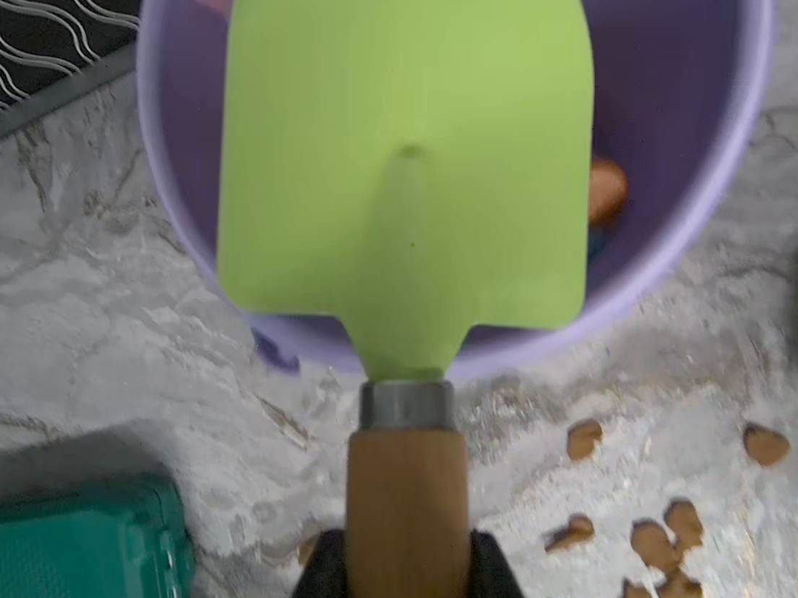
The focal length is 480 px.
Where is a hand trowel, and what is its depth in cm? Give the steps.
Location: (405, 142)
Opposite edges: (238, 304), (571, 319)
Span in the image = sqrt((571 - 238)**2 + (319 - 304)**2) = 333 px
Actual span ~ 6.4 cm
Depth = focal length * actual span / span in the image = 480 * 6.4 / 333 = 9.2 cm
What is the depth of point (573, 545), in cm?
30.3
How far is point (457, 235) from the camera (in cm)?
9.5
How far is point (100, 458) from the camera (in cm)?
38.1
